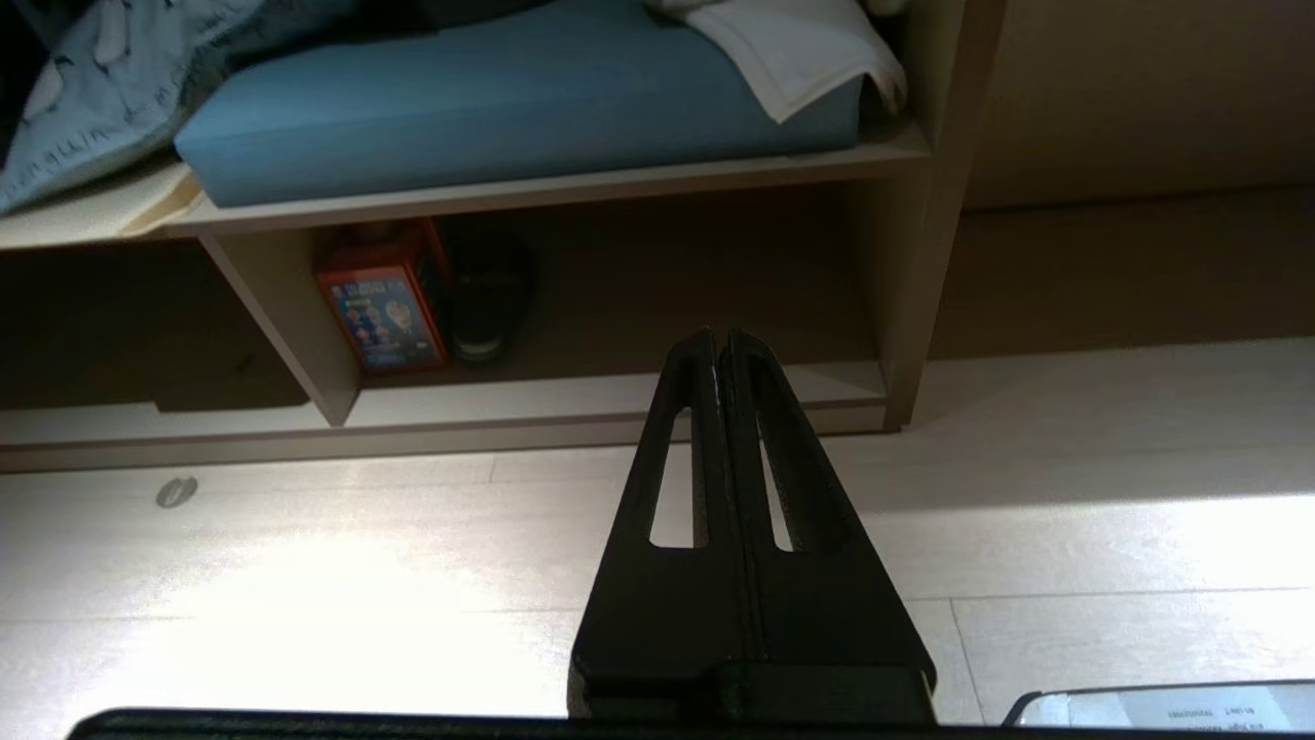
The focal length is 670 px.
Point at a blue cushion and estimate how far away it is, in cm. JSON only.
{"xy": [568, 88], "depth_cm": 67.1}
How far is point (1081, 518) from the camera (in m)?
0.826
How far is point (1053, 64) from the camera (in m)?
1.072
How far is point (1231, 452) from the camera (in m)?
0.863
